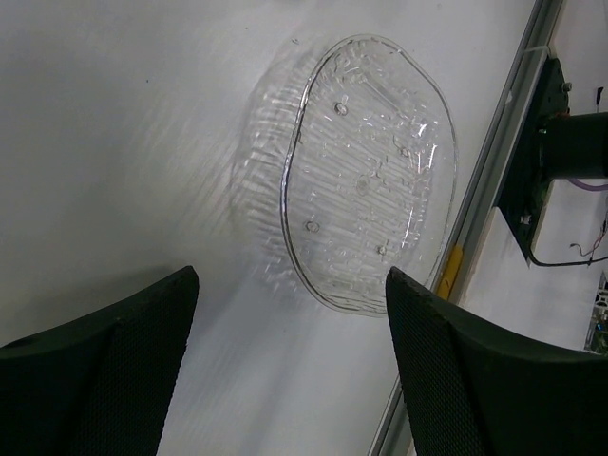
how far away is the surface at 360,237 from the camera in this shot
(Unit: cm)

22.5 cm

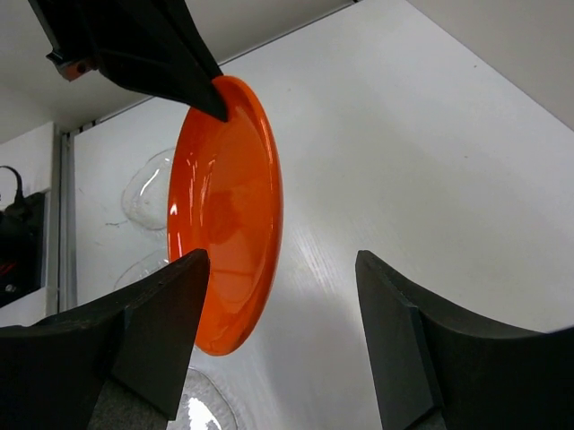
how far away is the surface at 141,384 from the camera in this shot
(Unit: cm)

8.6 cm

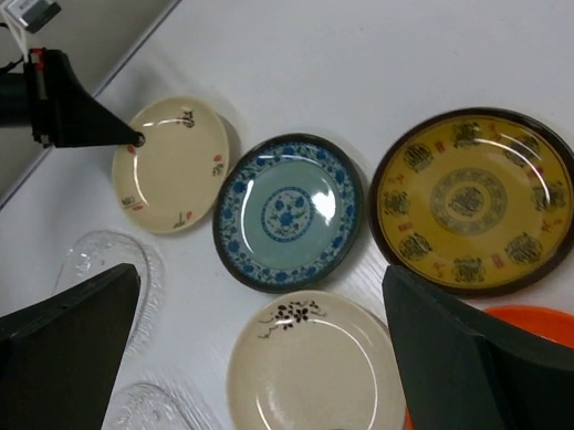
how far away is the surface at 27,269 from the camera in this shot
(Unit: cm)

55.8 cm

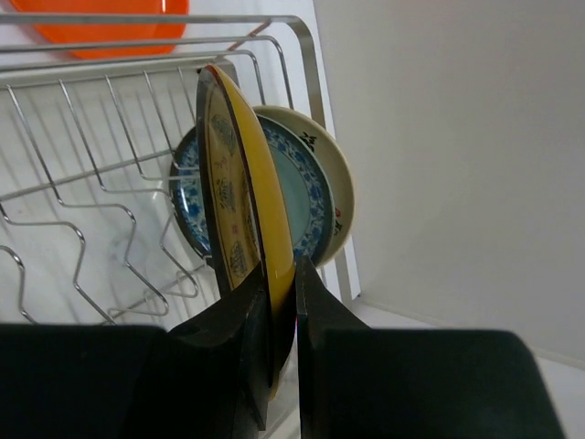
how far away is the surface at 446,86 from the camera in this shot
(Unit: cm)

42.2 cm

